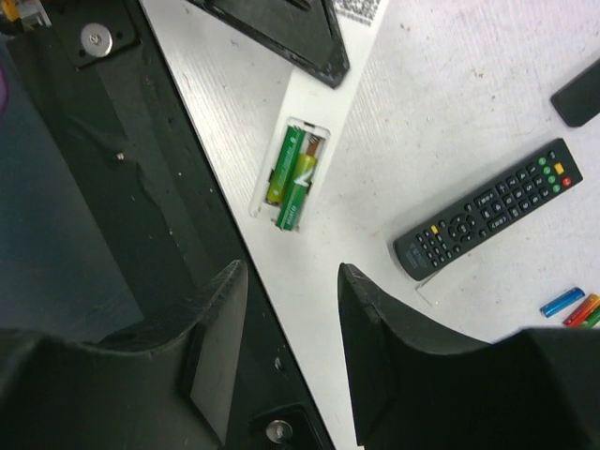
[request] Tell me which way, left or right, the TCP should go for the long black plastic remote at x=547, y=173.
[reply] I'd say right.
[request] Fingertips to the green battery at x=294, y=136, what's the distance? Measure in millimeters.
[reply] roughly 79 millimeters
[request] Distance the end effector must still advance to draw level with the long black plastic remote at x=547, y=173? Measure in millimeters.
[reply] About 170 millimeters, forward only.
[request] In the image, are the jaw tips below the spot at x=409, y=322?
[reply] No.
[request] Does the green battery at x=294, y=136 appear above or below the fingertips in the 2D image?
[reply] The green battery at x=294, y=136 appears above the fingertips in the 2D image.
